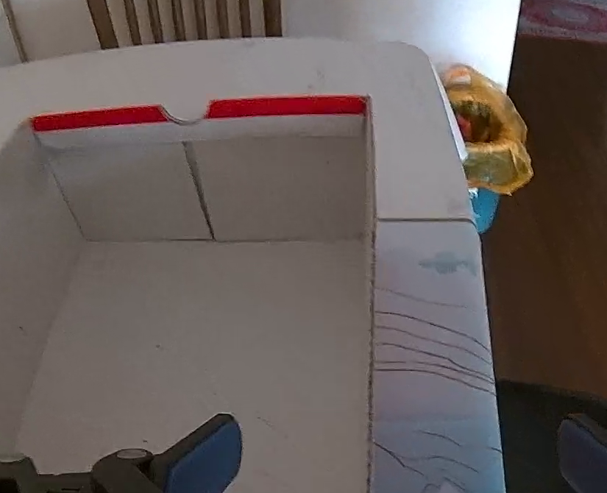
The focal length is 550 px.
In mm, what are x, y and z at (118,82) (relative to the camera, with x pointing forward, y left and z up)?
(557, 205, 177)

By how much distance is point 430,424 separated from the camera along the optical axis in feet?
0.853

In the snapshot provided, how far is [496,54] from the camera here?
1281 millimetres

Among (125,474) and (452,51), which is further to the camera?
(452,51)

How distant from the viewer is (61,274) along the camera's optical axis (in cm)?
33.8

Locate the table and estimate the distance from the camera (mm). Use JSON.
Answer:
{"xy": [429, 315], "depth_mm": 308}

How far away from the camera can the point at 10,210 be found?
0.285 metres

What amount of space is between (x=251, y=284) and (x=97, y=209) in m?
0.114

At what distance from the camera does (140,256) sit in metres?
0.359

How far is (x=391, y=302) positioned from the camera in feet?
1.043

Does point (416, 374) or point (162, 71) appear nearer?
point (416, 374)

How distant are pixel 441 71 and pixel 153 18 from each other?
730 mm

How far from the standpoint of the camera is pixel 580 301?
3.908 ft

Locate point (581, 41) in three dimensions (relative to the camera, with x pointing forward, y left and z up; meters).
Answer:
(2.156, -1.222, 0.971)

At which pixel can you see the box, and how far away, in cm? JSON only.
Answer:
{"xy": [186, 315], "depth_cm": 32.6}

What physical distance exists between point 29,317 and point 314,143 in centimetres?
19.8

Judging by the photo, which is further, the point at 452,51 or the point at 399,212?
the point at 452,51

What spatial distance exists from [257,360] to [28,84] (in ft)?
1.670

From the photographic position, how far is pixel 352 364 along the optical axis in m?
0.293
